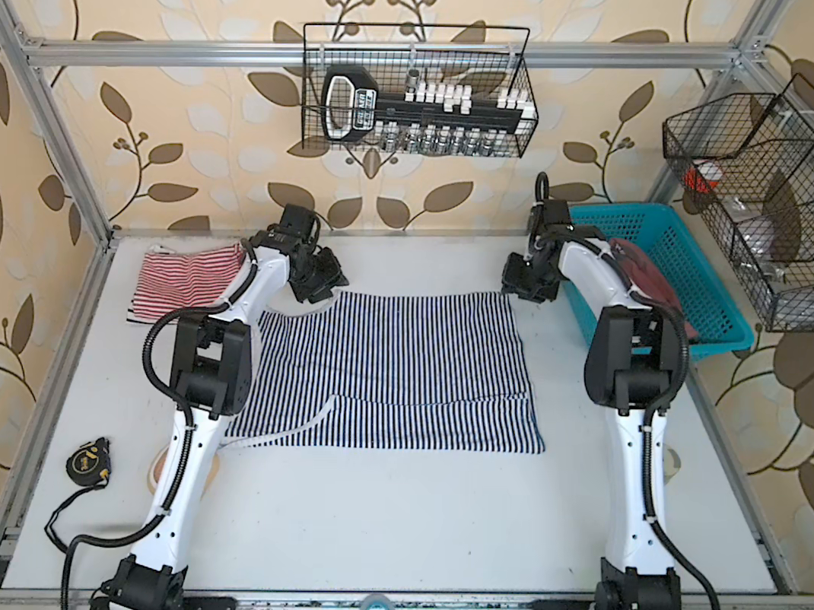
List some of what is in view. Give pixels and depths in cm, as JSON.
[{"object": "black handled tool in basket", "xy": [354, 109], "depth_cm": 85.7}, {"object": "black yellow tape measure", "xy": [90, 465], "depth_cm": 87.3}]
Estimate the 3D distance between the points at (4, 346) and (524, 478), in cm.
87.4
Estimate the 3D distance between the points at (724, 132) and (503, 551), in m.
0.808
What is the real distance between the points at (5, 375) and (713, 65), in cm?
129.1
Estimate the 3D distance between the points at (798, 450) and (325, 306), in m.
0.794
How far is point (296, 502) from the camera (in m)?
0.906
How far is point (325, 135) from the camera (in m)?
0.892
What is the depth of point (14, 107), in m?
0.952
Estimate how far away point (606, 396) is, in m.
0.688
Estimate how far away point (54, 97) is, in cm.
101.5
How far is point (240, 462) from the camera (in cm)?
91.6
